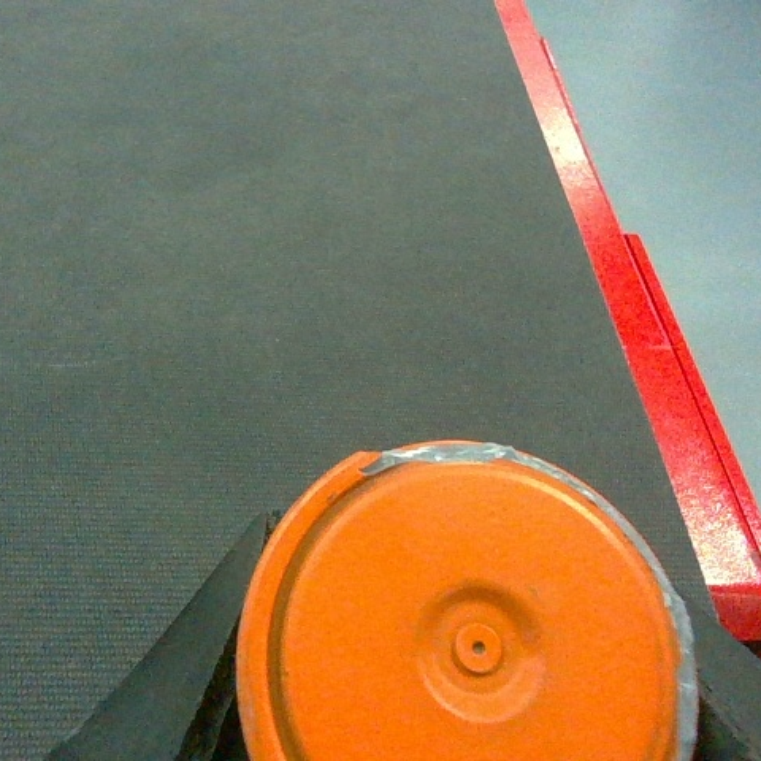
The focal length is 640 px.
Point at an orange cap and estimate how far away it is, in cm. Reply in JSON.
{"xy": [454, 603], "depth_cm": 6.3}
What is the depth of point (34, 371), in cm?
28.2
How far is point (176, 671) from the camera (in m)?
0.063
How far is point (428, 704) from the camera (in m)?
0.061
